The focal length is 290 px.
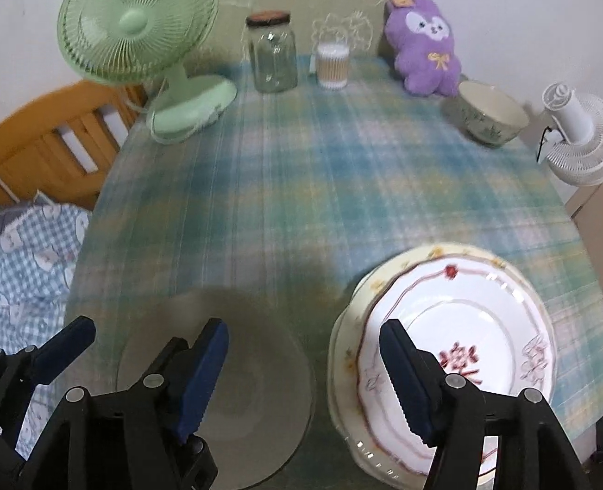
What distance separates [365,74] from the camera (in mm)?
476

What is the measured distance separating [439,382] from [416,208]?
0.856 feet

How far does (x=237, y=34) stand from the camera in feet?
1.46

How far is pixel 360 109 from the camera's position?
1.341 ft

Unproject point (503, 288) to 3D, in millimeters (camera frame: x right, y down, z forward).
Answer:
(173, 36, 198)

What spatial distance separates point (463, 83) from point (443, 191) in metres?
0.21

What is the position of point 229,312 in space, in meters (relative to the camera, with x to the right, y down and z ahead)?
(-0.047, 0.044, 0.177)

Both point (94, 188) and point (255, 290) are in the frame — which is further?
point (94, 188)

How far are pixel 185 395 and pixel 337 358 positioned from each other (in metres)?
0.14

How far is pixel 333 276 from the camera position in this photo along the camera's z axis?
0.876 ft

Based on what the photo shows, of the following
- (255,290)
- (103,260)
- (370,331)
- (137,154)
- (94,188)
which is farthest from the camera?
(94,188)

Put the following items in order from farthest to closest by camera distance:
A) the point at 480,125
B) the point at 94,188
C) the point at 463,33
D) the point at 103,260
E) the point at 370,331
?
the point at 94,188, the point at 463,33, the point at 480,125, the point at 103,260, the point at 370,331

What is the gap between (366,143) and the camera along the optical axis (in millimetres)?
364

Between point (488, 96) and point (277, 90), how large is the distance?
1.187 ft

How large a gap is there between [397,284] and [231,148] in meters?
0.29

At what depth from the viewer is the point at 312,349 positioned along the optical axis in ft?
0.76

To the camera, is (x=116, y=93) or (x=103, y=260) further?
(x=116, y=93)

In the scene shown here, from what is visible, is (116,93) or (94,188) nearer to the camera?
(116,93)

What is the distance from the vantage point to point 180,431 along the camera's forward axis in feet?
0.20

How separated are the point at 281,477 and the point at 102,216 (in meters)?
0.38

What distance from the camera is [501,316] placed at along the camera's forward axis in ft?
0.65

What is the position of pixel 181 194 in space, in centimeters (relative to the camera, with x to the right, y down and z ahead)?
(-15.1, -6.4, 33.4)

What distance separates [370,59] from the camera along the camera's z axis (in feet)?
1.64
